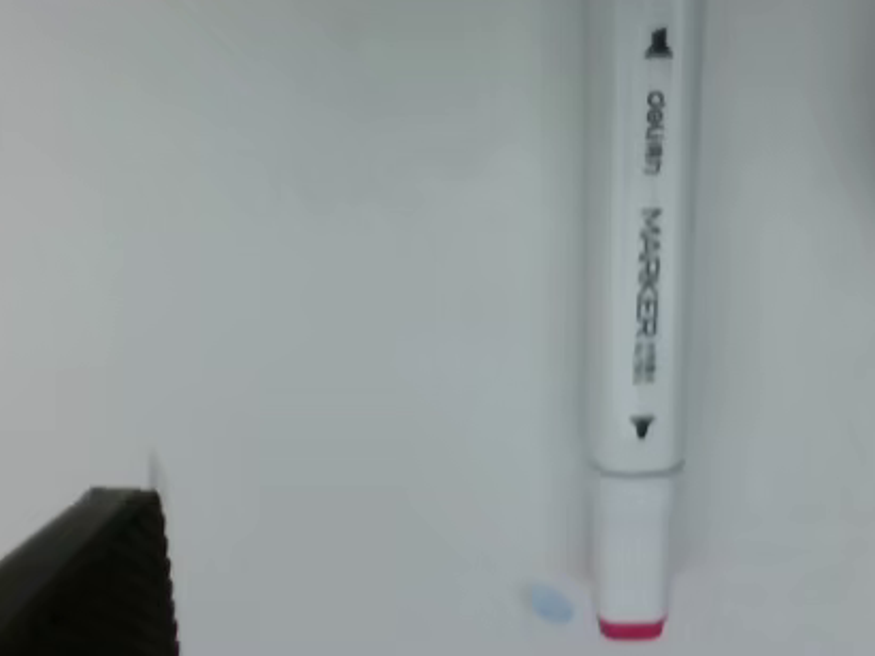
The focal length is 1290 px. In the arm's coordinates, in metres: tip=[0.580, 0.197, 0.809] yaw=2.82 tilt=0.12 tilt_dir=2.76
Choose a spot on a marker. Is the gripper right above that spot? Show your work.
Marker: pixel (641, 177)
Going straight down, the gripper lands at: (506, 215)
Gap right in the picture ≈ 0.018 m
Gap up in the picture ≈ 0.010 m
Picture right, in the arm's axes = (cos(yaw), sin(yaw)) = (cos(2.82), sin(2.82)) = (-0.949, 0.316)
Picture up, in the arm's axes = (-sin(yaw), cos(yaw)) = (-0.316, -0.949)
Move = gap right × picture right + gap up × picture up = 0.018 × (-0.949, 0.316) + 0.010 × (-0.316, -0.949) = (-0.020, -0.004) m
Goal = tip + move = (0.580, 0.197) + (-0.020, -0.004) = (0.560, 0.193) m
Distance to move = √((-0.020)² + (-0.004)²) = 0.02040 m
Lined up (within 0.02 m)? 0.02040 ≥ 0.02, so no
